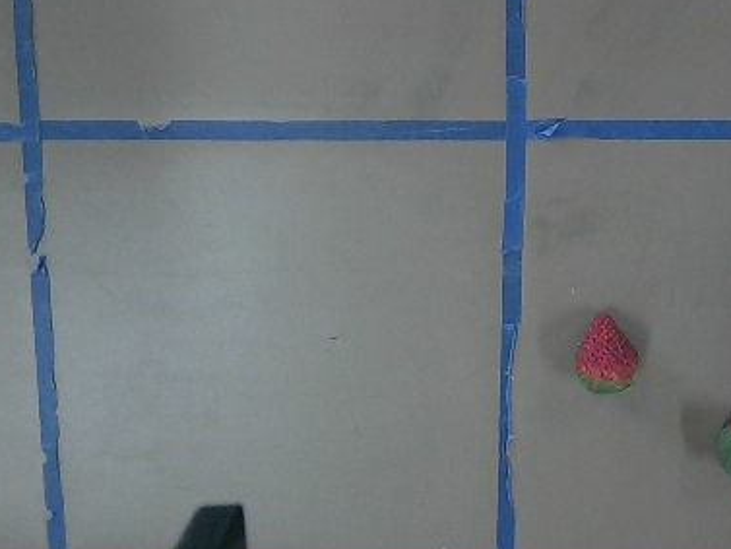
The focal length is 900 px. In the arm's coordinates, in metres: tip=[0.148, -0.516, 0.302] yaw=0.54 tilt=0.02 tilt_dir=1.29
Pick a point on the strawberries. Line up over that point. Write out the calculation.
Strawberries: at (607, 354)
Where the gripper would land: (470, 254)
Error right in the image ~ 0.066 m
Error up in the image ~ -0.049 m
Image right, in the arm's axes = (cos(yaw), sin(yaw)) = (cos(0.54), sin(0.54)) = (0.858, 0.514)
Image up, in the arm's axes = (-sin(yaw), cos(yaw)) = (-0.514, 0.858)
Move = error right * image right + error up * image up = 0.066 * (0.858, 0.514) + (-0.049) * (-0.514, 0.858) = (0.082, -0.008) m
Goal = tip + move = (0.148, -0.516) + (0.082, -0.008) = (0.230, -0.524) m
Distance to move = sqrt(0.082**2 + (-0.008)**2) = 0.082 m
Lined up already (within 0.02 m)? 0.082 >= 0.02, so no
